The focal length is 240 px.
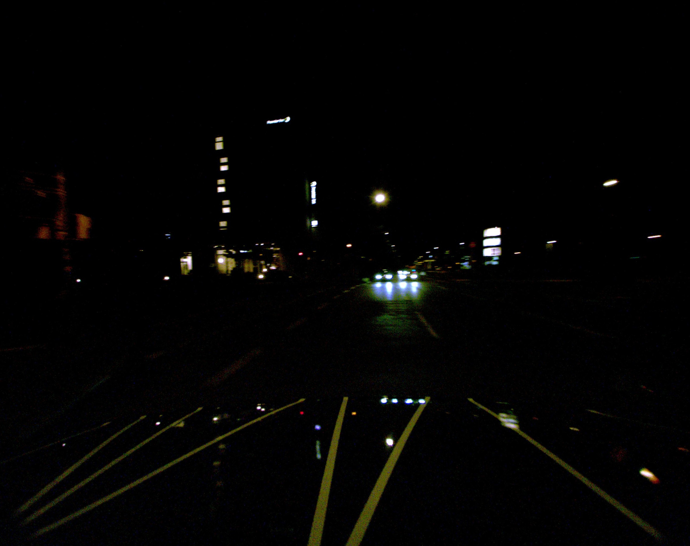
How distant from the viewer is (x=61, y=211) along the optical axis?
525 centimetres

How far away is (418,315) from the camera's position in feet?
26.8

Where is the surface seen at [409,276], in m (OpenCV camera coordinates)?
(8.31, 0.12, 31.76)

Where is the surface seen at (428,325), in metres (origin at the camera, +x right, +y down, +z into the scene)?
(2.33, 1.41, 6.84)

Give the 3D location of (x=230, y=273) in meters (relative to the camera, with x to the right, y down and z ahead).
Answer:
(-15.94, -0.29, 33.39)

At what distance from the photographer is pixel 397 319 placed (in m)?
7.77

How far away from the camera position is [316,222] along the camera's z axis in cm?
3260

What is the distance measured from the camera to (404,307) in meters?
9.92

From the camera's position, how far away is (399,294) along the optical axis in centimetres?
1457

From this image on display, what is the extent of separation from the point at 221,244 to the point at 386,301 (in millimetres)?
25870

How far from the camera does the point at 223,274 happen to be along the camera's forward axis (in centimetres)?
2850

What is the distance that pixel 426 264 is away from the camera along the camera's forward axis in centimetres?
5666

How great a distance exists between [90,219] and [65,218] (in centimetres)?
2819

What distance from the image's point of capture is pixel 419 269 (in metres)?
74.2

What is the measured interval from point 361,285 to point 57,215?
64.2ft
